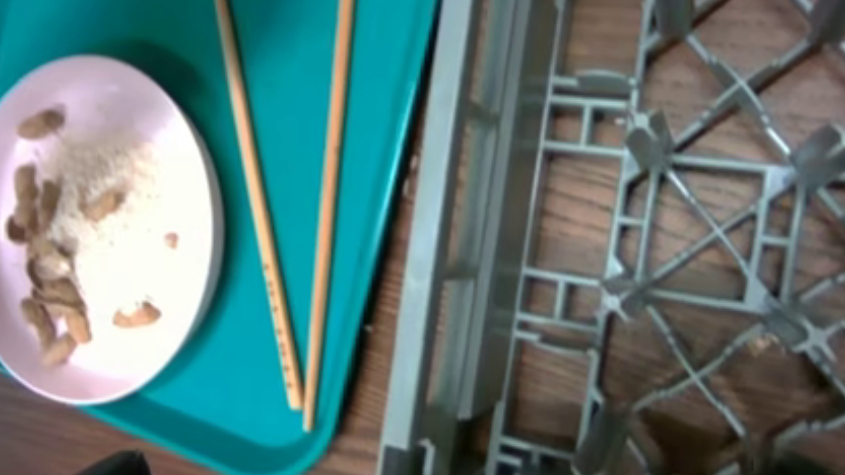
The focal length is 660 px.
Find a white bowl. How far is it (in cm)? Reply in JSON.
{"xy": [120, 108], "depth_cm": 36.2}
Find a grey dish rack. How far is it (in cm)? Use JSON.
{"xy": [508, 90], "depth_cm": 23.2}
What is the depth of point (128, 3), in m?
0.367
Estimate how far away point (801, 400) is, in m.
0.249
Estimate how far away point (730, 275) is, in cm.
25.3
